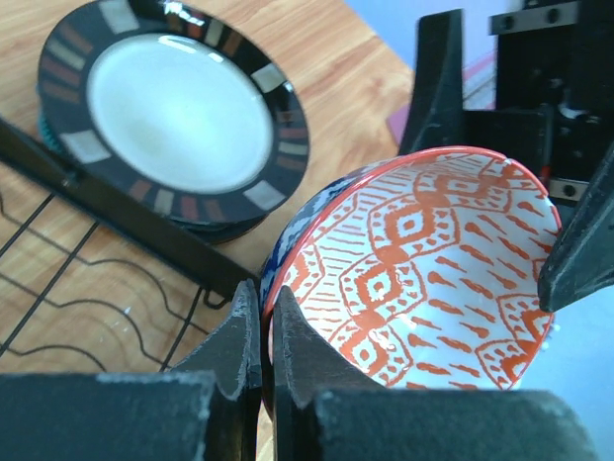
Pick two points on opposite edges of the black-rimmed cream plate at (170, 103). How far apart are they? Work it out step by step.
Actual size ~ 22.0 cm
Edge pixels: (51, 34), (299, 182)
Size in the image = sqrt((299 - 51)**2 + (182 - 34)**2) = 289 px
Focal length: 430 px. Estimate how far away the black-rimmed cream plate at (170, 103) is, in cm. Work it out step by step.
Distance from the camera = focal length * actual size / size in the image = 430 * 22.0 / 289 = 32.7 cm
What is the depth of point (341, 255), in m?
0.171
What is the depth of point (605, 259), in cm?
15.0
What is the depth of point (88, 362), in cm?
29.0
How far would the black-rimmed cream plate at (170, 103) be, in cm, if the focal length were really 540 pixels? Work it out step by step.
Distance from the camera = focal length * actual size / size in the image = 540 * 22.0 / 289 = 41.1 cm
